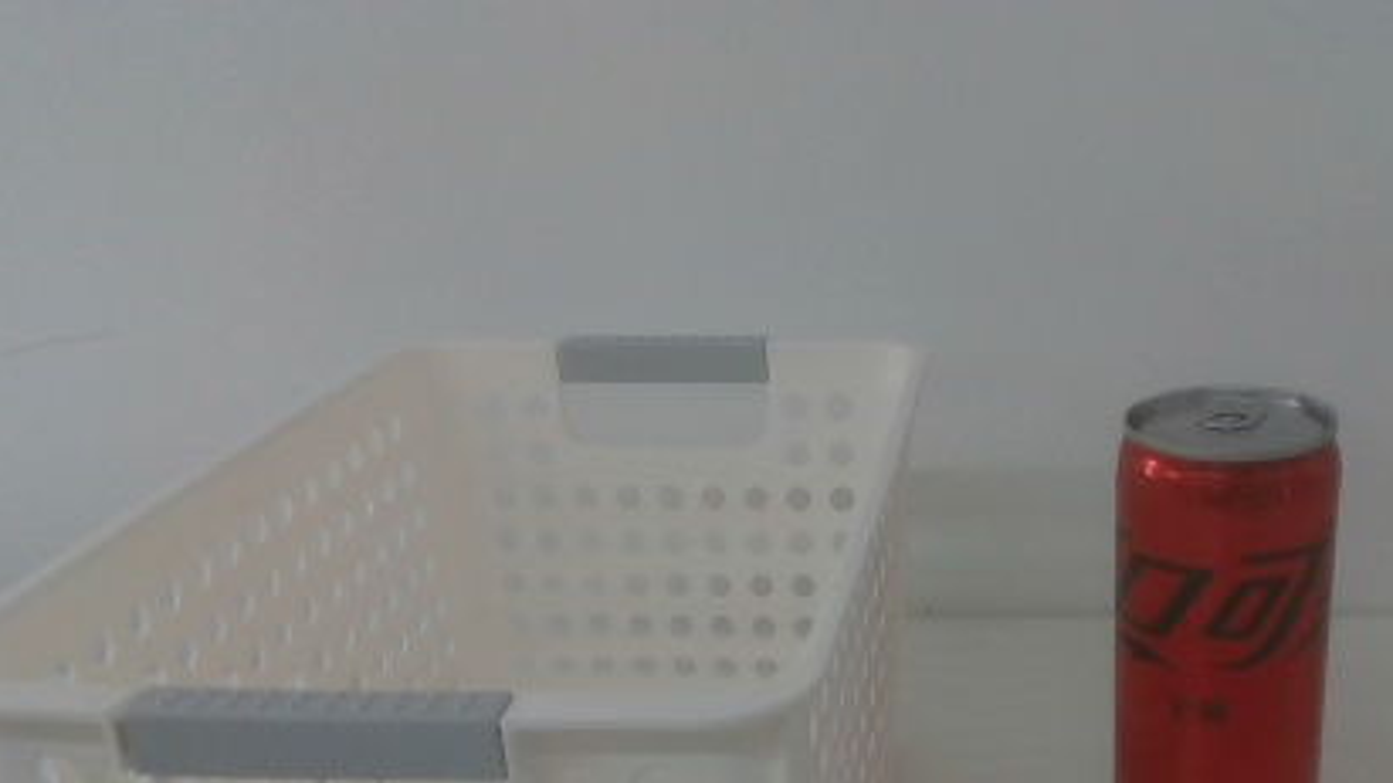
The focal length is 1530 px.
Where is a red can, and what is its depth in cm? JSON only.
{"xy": [1232, 455], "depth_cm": 35.9}
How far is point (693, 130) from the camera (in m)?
0.57
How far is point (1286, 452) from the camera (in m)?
0.36
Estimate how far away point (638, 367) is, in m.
0.51
